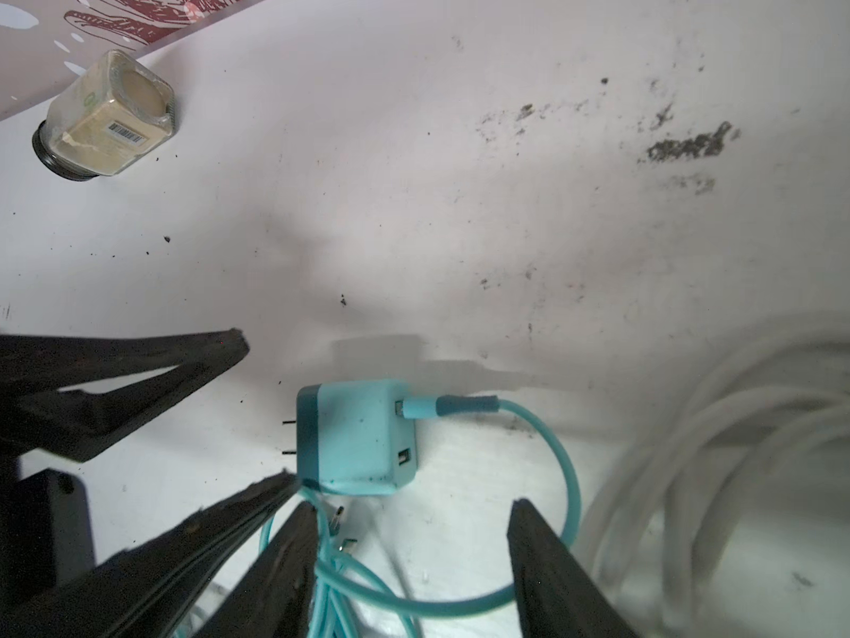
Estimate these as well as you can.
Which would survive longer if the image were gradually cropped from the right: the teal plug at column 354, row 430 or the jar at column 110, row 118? the jar
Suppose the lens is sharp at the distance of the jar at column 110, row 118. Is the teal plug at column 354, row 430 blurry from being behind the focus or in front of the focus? in front of the focus
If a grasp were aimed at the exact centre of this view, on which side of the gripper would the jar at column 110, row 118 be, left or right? left
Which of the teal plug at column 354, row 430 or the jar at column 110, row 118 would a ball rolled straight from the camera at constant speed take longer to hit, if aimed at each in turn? the jar
